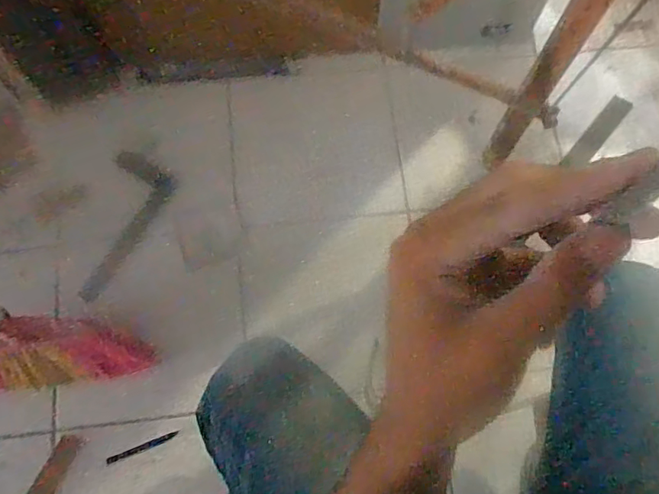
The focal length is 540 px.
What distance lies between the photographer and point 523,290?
7.61 inches

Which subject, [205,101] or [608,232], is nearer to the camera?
[608,232]

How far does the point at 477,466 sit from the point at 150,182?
2.184 feet

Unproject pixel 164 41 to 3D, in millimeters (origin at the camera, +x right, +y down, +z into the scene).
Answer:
(-244, -304, 825)

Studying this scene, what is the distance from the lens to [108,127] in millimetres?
808

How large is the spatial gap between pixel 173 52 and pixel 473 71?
1.730 feet

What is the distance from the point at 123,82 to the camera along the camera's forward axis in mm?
811

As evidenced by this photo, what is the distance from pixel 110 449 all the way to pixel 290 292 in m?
0.354

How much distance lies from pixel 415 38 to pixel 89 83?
0.523 meters

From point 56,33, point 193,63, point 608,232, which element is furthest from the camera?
point 193,63

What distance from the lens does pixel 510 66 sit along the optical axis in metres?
1.002

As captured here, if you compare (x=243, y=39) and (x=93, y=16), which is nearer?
(x=93, y=16)

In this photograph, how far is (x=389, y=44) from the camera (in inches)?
36.57

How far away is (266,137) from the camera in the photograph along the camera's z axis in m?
0.948

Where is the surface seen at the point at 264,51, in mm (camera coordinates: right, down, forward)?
(-108, -327, 921)

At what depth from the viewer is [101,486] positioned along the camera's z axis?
2.565 ft

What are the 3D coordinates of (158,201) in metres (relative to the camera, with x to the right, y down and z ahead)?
(-0.275, -0.072, 0.889)

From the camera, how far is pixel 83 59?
0.754 meters

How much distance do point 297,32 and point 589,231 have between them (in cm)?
81.6

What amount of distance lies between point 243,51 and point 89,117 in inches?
10.52

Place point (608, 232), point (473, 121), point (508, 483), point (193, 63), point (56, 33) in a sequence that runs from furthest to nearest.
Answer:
point (473, 121) > point (193, 63) > point (508, 483) > point (56, 33) > point (608, 232)

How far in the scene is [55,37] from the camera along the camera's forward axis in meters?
0.714
